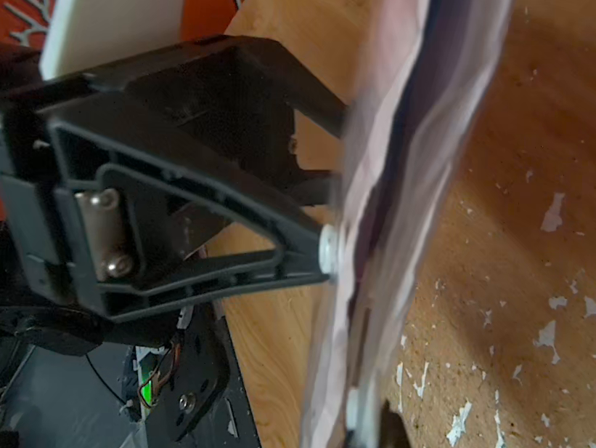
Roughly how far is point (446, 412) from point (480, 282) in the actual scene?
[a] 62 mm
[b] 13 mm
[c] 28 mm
a
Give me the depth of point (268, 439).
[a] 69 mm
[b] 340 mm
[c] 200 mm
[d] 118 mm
b
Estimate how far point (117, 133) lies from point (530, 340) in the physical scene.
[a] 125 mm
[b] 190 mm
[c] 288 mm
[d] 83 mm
b
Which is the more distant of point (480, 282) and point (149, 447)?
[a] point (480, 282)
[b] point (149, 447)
b
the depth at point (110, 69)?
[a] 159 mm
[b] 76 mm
a
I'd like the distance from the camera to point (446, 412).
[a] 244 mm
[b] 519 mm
a
